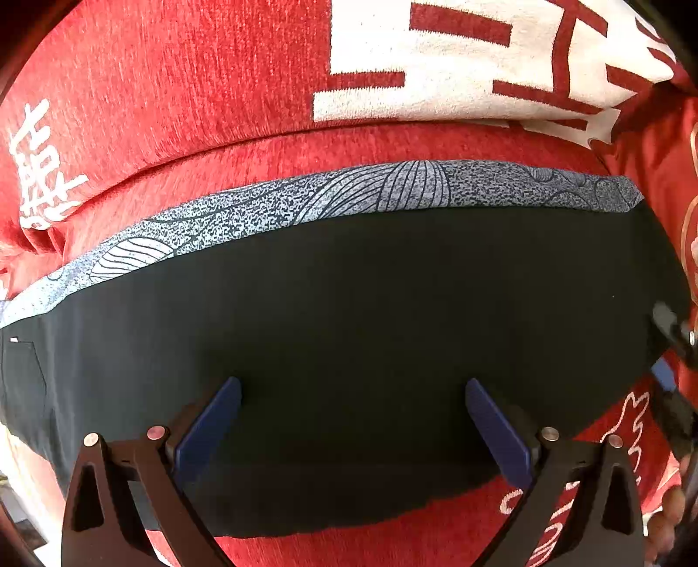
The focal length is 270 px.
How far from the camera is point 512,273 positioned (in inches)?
4.51

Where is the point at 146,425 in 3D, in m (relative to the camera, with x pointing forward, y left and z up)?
(0.101, 0.111, -0.070)

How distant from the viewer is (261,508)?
90mm

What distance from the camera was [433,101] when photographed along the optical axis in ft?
0.45

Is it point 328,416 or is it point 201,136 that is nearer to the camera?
point 328,416

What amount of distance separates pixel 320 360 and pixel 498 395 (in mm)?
72

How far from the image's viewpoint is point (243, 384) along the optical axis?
10.7 cm

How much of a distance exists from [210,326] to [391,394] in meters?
0.09

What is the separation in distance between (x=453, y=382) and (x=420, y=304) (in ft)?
0.12

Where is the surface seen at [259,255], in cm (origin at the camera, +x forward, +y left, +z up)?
(11.9, 4.3, 1.9)

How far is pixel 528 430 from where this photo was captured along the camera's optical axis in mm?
64

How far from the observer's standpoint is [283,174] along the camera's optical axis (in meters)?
0.15

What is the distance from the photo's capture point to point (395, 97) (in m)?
0.13

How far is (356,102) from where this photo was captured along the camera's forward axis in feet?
0.44

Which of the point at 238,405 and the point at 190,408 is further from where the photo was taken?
the point at 238,405

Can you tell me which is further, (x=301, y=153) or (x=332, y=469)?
(x=301, y=153)

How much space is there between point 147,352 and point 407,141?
204mm
